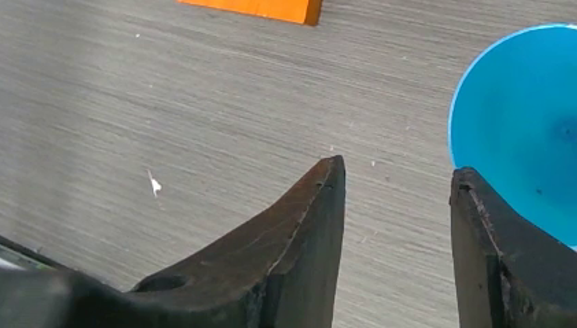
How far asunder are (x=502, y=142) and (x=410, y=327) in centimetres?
21.0

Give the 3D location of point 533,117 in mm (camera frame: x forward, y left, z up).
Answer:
(261, -114, 21)

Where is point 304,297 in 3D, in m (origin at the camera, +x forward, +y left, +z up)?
(0.096, -0.003, -0.021)

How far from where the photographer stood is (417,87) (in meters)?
0.40

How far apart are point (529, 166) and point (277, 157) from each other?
24.1 centimetres

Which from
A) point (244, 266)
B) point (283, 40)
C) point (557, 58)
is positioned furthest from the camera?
point (283, 40)

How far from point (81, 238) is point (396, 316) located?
0.30m

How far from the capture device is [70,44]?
567 mm

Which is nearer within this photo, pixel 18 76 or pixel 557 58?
pixel 557 58

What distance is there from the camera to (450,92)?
1.284 ft

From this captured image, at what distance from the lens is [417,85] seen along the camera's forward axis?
15.86 inches

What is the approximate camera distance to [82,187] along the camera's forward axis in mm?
569

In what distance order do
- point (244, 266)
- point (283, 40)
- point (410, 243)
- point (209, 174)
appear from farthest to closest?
1. point (209, 174)
2. point (283, 40)
3. point (410, 243)
4. point (244, 266)

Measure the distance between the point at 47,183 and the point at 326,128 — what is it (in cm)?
28.8

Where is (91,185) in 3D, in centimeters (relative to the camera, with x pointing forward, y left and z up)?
(56.4, 16.8, -1.7)

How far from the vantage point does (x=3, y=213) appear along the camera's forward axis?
62.3 cm

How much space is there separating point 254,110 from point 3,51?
0.28 m

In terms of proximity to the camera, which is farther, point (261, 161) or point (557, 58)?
point (261, 161)

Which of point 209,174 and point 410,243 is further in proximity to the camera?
point 209,174

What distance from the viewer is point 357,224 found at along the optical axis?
434 millimetres

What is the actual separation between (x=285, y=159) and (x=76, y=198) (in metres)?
0.22

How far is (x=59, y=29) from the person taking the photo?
0.57 metres

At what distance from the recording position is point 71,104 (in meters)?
0.57
